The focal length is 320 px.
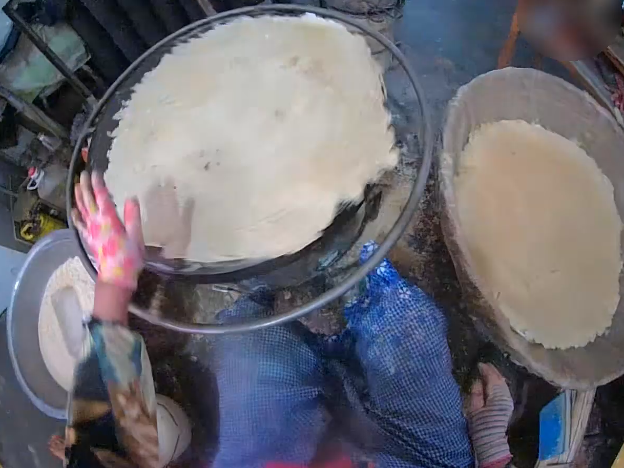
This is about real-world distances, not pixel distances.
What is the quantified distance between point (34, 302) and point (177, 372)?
0.539 meters

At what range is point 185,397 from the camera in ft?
2.780

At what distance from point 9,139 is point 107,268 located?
4.111 ft

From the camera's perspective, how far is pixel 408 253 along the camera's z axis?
0.960 m

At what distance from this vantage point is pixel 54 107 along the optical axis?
0.954 m

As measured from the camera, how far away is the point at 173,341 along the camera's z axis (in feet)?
3.089

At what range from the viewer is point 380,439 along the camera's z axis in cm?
36.2

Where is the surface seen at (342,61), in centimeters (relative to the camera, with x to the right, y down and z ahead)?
(7.0, -33.4, 56.5)

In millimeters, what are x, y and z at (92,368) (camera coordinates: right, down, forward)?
(-235, 145, 268)

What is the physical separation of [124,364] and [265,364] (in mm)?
247

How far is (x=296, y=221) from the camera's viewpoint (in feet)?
1.578

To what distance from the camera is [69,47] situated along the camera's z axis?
897 millimetres

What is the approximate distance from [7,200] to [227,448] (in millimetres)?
1332

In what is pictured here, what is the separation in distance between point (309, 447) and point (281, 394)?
106 mm

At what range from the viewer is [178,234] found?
499 mm

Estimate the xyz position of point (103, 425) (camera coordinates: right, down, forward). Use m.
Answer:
(-0.210, 0.199, 0.238)

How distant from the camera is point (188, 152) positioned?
0.542 metres
